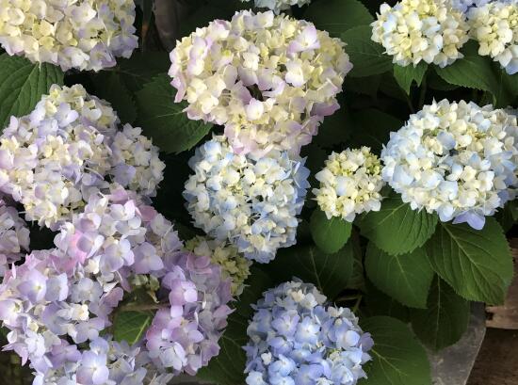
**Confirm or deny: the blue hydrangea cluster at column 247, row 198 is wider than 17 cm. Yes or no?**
no

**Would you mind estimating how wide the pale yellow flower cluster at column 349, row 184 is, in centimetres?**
8

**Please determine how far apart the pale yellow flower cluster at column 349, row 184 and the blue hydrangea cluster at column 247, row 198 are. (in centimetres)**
11

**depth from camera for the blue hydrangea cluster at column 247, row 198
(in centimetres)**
106

